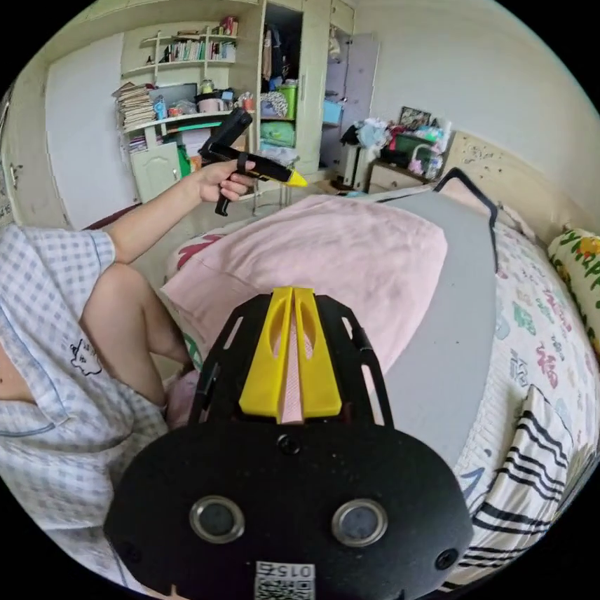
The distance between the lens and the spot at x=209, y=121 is 51.9 in.
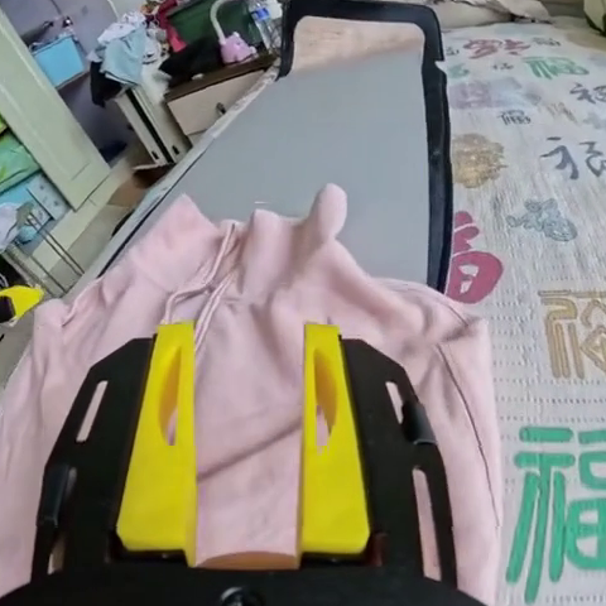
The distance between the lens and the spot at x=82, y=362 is 14.1 in.
